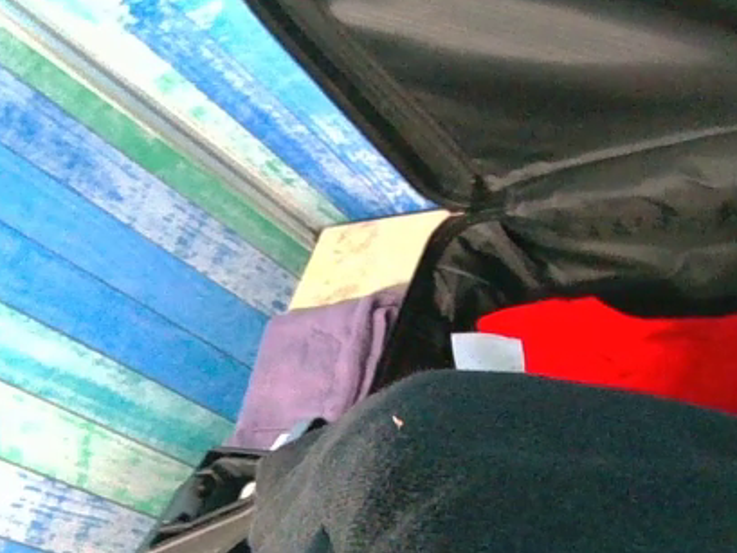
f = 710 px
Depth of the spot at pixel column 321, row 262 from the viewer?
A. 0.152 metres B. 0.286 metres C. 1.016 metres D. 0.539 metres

C

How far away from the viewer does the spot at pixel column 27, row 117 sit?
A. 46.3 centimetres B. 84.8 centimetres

B

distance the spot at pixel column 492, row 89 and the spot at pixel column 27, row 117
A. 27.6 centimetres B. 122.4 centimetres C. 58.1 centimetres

C

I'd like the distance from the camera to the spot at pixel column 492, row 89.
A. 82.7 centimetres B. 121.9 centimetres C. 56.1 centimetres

C

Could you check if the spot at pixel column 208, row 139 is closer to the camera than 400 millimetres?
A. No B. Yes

A

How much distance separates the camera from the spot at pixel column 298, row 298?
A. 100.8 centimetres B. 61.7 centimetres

A

